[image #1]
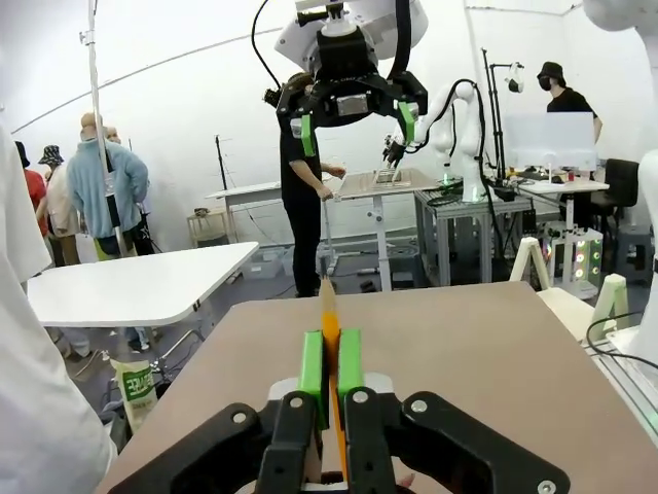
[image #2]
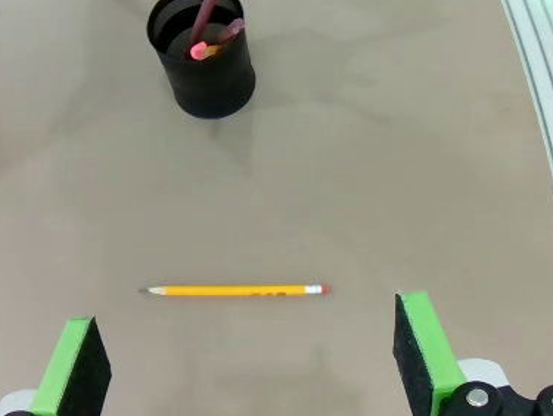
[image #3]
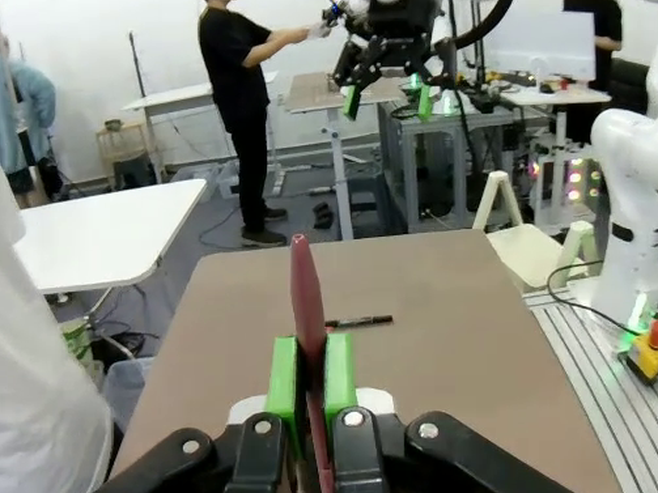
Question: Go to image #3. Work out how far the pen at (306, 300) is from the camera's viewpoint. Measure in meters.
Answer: Depth: 0.14 meters.

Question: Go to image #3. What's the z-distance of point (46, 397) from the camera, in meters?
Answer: It's 0.54 meters away.

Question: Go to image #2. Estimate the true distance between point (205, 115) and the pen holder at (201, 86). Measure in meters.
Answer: I get 0.05 meters.

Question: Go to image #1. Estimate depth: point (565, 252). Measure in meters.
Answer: Approximately 2.16 meters.

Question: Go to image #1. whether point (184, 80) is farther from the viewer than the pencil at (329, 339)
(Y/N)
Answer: Y

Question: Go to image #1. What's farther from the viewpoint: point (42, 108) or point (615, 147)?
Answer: It would be point (42, 108).

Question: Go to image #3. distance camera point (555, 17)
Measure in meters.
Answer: It's about 2.14 meters away.

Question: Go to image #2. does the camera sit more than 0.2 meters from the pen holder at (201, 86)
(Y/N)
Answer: Y

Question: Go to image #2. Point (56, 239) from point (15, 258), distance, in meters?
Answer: Just about 0.05 meters.

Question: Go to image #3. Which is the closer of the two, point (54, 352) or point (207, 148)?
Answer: Point (54, 352) is in front.

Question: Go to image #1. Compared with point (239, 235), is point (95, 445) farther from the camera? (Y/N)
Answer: N

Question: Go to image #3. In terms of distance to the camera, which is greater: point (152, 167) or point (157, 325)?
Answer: Point (152, 167).

